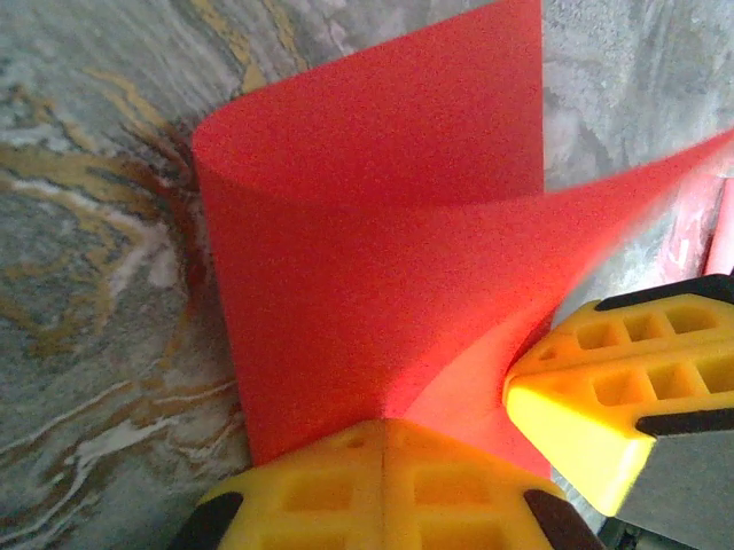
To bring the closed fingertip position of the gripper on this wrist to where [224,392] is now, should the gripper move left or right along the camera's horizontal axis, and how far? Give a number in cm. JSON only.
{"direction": "left", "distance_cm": 2.3}

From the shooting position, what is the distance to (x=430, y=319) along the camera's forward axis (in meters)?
0.093

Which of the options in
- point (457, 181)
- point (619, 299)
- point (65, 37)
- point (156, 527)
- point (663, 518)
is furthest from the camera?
point (619, 299)

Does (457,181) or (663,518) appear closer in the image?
(457,181)

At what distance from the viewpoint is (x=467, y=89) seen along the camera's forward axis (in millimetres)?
85

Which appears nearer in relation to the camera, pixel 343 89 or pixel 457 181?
pixel 343 89

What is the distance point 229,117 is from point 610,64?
0.127m

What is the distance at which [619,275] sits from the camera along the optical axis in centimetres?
19.9

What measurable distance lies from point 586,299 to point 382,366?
119 millimetres

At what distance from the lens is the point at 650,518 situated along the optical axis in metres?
0.115

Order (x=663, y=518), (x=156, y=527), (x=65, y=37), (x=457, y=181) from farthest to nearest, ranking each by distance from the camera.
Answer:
(x=663, y=518) → (x=457, y=181) → (x=156, y=527) → (x=65, y=37)

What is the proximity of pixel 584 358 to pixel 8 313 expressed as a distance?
12.4 centimetres

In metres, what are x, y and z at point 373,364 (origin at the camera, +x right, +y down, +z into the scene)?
(0.000, 0.017, 0.084)

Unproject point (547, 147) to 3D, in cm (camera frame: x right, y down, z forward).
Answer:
(4.6, -3.4, 11.8)

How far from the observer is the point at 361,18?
0.215ft

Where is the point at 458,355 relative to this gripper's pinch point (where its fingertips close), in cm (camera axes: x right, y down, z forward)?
(1.9, -1.6, 1.2)

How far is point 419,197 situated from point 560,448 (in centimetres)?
8.3

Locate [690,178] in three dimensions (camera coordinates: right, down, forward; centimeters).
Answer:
(18.3, -5.6, 25.6)

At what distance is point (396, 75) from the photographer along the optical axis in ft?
0.235

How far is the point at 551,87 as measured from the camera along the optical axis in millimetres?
111

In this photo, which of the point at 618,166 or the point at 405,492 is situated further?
the point at 618,166

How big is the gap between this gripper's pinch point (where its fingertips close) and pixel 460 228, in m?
0.048

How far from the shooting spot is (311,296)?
0.069 meters

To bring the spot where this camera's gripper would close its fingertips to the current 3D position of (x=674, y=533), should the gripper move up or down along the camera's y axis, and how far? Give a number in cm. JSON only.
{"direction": "down", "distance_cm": 3.3}

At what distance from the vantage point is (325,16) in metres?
0.061

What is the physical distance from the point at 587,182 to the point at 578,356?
0.057 m
